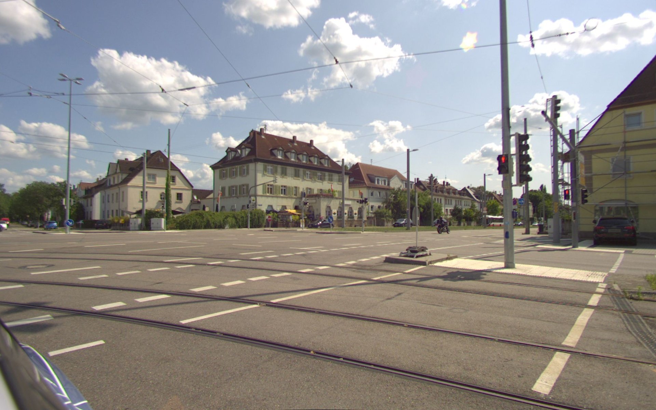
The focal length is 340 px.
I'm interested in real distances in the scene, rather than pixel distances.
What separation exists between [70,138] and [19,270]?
2967 centimetres

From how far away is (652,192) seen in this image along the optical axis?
861 inches

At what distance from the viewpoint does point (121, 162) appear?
6132cm

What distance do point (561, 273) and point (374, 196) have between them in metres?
66.1

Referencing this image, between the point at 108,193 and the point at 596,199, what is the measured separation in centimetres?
7364

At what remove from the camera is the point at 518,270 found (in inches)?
355

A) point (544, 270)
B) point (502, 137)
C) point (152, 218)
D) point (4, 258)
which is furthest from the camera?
point (152, 218)

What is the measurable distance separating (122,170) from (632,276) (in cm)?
6796

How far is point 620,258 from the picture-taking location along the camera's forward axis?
13.6 m

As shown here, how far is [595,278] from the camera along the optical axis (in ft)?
25.5

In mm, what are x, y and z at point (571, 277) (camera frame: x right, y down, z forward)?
(5852, 1679, 8032)

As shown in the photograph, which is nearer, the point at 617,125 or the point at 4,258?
the point at 4,258

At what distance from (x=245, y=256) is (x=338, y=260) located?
3395mm

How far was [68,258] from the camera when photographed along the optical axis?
10.8 metres

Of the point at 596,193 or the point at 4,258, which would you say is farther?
the point at 596,193

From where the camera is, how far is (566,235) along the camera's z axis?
25373mm

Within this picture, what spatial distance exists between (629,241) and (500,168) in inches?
603

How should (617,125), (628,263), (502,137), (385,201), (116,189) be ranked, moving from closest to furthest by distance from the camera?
(502,137), (628,263), (617,125), (116,189), (385,201)

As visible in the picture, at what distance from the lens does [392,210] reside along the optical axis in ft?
239

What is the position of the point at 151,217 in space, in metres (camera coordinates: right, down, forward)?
(-21.26, 1.58, 42.27)

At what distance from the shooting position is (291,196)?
5665 centimetres

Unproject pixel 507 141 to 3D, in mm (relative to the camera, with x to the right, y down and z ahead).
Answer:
(5150, -1689, 9532)

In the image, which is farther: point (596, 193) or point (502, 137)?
point (596, 193)
